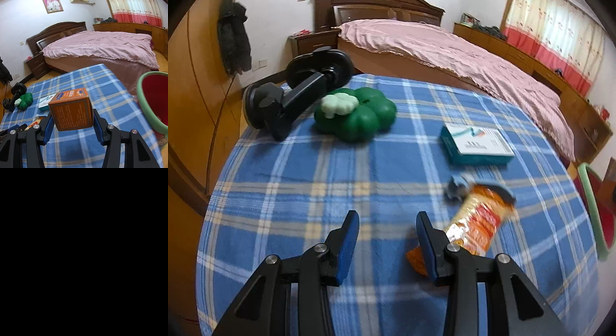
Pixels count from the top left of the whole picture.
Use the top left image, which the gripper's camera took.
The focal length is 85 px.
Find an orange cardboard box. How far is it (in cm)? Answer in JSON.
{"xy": [72, 109], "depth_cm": 9.5}
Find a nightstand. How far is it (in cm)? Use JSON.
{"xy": [37, 65], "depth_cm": 169.8}
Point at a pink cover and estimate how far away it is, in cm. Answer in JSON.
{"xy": [100, 48], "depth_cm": 75.0}
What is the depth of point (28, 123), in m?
0.252
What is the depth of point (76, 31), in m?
2.222
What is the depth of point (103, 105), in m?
0.224
